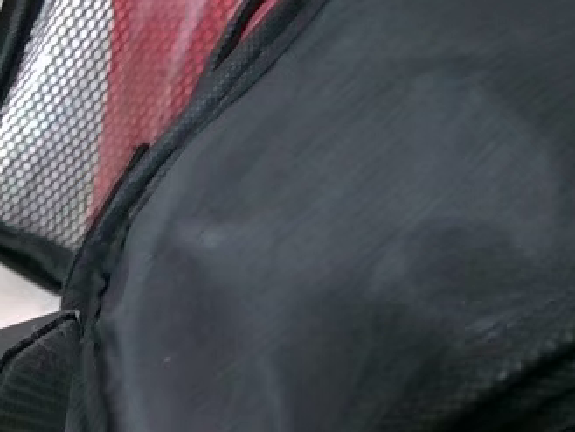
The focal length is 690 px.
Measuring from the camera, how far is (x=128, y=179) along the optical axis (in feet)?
0.545

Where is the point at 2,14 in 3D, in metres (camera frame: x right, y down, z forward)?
(-0.096, -0.068, 0.231)

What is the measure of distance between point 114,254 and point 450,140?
0.080m

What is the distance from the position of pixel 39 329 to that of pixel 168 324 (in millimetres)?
48

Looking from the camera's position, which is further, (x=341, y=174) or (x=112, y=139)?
(x=112, y=139)

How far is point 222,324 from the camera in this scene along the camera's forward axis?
12.1cm

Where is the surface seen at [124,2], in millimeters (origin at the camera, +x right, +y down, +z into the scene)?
(-50, -66, 215)

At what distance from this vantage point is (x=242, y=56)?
0.545 ft

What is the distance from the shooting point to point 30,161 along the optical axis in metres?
0.222

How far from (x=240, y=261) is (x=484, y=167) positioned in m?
0.046

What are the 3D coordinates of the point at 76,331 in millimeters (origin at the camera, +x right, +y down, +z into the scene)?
(-30, 17, 97)

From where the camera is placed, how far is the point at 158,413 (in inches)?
4.84

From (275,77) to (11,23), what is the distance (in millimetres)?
120

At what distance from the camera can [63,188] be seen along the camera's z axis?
21.8 centimetres

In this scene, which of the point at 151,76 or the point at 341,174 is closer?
the point at 341,174

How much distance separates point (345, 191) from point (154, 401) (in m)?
0.052

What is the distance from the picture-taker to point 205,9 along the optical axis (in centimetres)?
19.9

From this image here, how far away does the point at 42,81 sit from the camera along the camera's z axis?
0.731ft

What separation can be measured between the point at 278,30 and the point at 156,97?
52 millimetres

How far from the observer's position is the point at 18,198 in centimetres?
22.3
